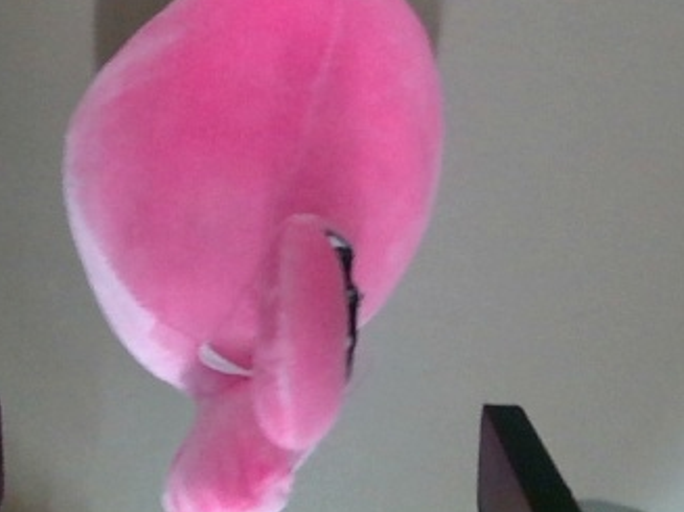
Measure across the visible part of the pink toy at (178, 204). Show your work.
Real size ≈ 12.5 cm
Opposite edges: (66, 152), (384, 301)
Size in pixels = √((384 − 66)² + (301 − 152)²) = 351 px
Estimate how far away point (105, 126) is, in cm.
27.0
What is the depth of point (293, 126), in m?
0.24
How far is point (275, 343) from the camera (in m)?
0.21
